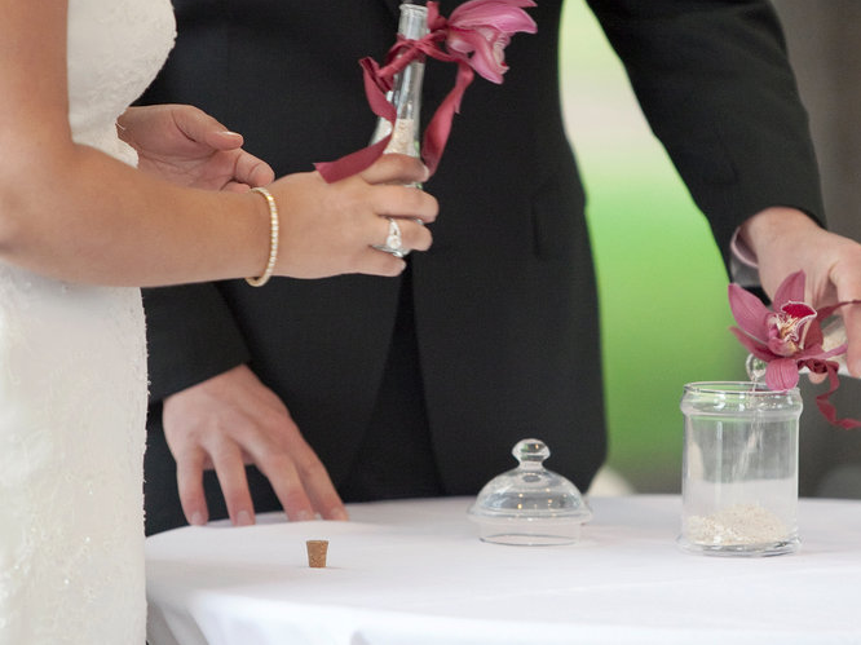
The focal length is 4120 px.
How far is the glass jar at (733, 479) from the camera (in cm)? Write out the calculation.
Edges: (741, 381), (741, 555)
Real size ≈ 12.9 cm
Apparent size = 555 - 381 = 174 px
Depth = focal length * real size / apparent size = 4120 * 12.9 / 174 = 305.4 cm
